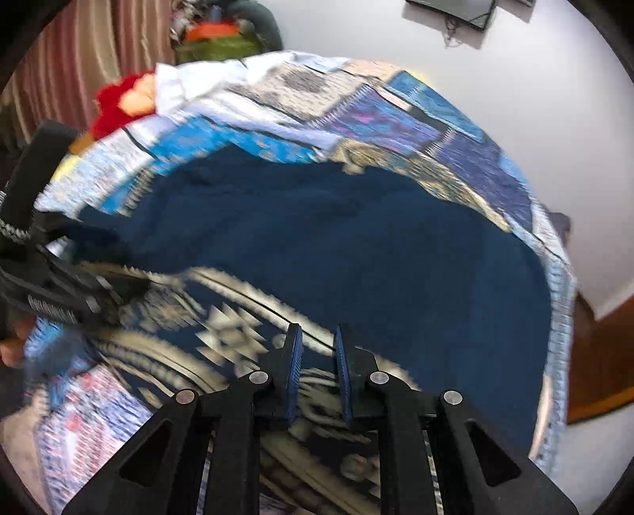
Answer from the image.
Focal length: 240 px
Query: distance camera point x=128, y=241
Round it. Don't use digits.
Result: Seven inches.
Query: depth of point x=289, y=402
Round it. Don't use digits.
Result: Three inches.
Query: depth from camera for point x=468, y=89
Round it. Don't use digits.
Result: Thirty-one inches.
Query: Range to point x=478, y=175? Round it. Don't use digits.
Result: Twelve inches.
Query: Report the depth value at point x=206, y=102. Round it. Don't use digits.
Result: Fourteen inches.
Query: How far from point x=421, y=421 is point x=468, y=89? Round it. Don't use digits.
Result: Fifty-four inches.
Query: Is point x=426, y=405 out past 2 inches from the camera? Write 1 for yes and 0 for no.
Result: 1
